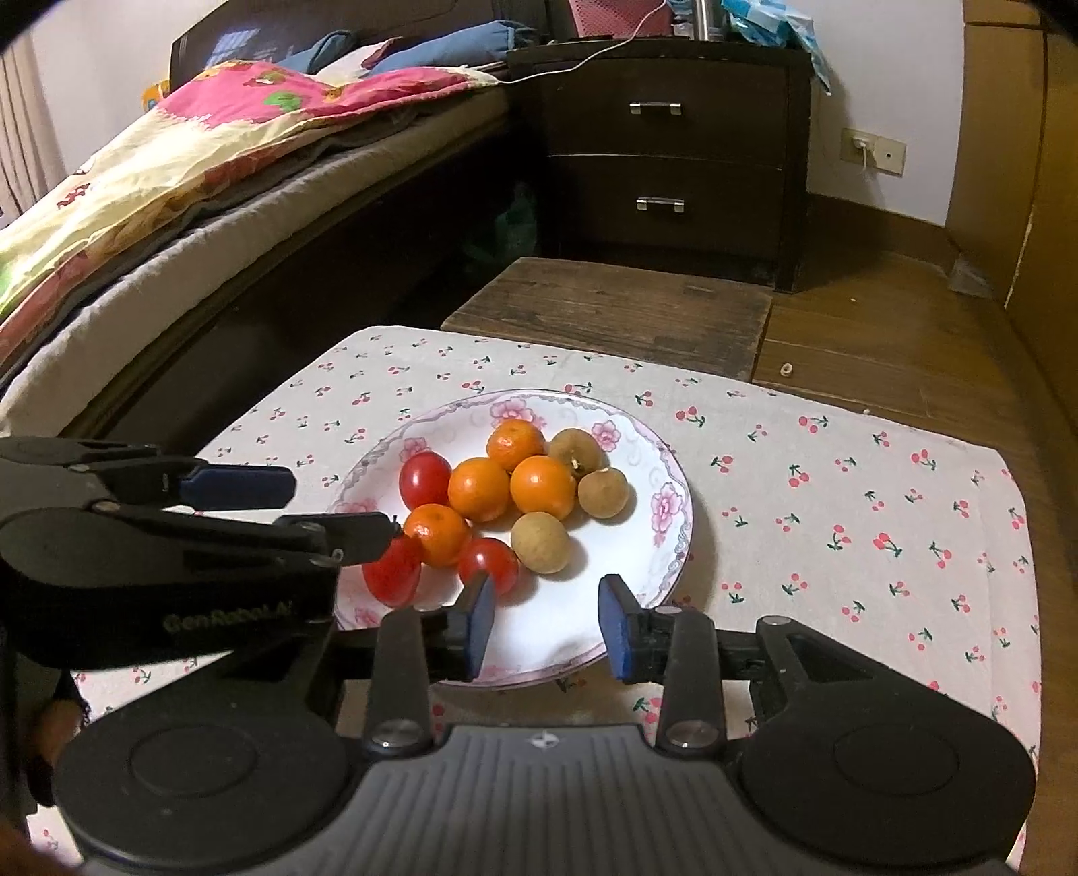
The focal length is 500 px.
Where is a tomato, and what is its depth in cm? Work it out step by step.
Pixel: (488, 554)
Edge pixels: (460, 554), (519, 573)
Apparent span = √((519 − 460)² + (573 − 554)²) = 62 px
Real span ≈ 2.9 cm
Depth = focal length × real span / apparent span = 500 × 2.9 / 62 = 23.4 cm
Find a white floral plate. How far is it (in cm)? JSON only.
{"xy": [544, 634], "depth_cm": 22.0}
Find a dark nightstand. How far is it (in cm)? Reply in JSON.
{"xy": [675, 147], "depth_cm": 75.9}
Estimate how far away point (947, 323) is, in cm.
78.3
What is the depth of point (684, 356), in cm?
36.9
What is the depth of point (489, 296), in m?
0.475
